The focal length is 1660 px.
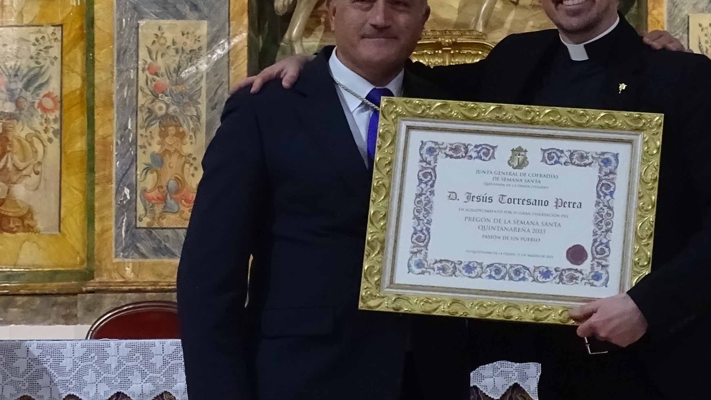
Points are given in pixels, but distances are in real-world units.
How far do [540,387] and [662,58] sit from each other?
0.74 m

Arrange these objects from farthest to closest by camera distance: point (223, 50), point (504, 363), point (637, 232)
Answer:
point (223, 50) > point (504, 363) > point (637, 232)

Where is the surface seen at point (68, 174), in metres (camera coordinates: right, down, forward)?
(-1.50, -0.13, 8.94)

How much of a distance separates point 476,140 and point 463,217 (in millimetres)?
158

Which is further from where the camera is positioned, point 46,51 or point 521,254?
point 46,51

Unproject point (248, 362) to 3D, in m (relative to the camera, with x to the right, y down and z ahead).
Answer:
(-0.21, 0.33, 3.39)

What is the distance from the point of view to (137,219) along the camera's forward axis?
8.55 metres

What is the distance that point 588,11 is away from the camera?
3391mm

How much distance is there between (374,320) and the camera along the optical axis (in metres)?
3.35

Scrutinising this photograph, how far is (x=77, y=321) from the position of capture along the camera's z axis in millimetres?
8631

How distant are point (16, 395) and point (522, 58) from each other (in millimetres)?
2596

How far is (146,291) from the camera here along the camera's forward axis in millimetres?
8442

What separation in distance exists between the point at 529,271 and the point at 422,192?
10.5 inches

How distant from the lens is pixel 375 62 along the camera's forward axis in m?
3.43

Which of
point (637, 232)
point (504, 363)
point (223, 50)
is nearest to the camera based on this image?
point (637, 232)

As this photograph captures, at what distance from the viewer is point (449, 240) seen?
11.0 ft

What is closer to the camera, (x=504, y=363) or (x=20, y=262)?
(x=504, y=363)

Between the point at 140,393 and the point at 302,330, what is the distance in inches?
89.3

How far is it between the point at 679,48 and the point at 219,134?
1.02 meters

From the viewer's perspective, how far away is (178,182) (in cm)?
855

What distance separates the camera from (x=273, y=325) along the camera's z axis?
3.36m

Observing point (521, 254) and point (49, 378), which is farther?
point (49, 378)

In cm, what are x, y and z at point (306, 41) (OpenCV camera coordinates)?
(-26, -84, 887)
